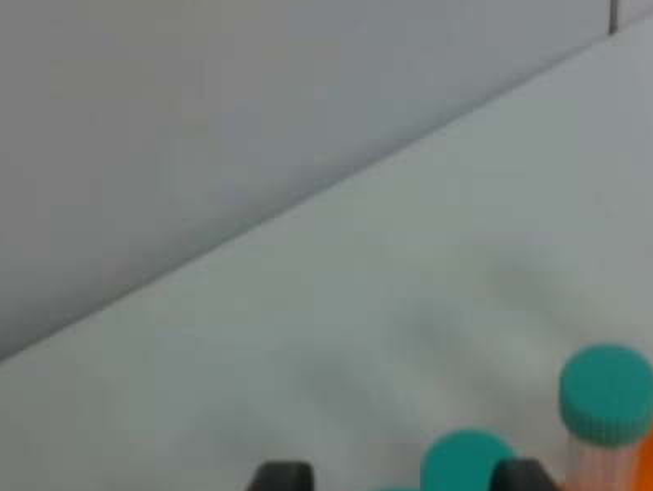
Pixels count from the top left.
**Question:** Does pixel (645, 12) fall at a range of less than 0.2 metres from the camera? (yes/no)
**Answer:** no

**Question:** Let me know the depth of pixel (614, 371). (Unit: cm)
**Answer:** 20.3 centimetres

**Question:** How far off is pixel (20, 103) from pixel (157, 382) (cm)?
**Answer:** 10.8 centimetres

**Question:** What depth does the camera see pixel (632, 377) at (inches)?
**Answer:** 7.9 inches

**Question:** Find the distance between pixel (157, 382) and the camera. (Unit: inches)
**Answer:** 14.3 inches

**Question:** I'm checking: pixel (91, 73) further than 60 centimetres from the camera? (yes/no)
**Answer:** no

